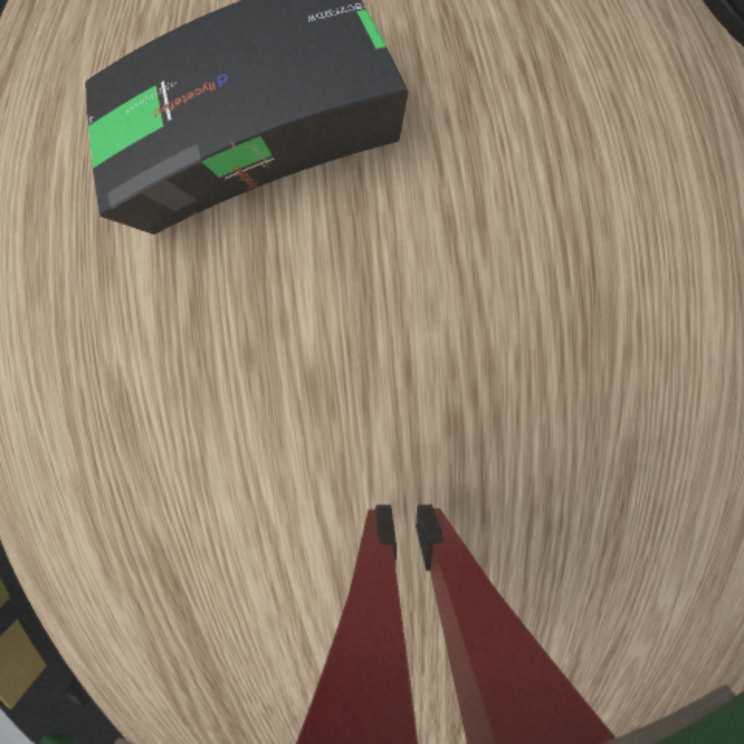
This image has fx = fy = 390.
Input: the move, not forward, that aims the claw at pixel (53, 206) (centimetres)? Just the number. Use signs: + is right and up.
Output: (-17.9, 13.6)
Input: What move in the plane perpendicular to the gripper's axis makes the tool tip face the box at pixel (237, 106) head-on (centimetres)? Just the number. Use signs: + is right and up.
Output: (-5.6, 14.2)
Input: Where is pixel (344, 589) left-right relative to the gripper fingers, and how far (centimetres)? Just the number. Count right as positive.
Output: -2.4
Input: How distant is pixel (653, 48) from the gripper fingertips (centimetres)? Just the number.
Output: 29.6
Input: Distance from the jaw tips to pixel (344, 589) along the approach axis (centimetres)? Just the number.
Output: 3.3
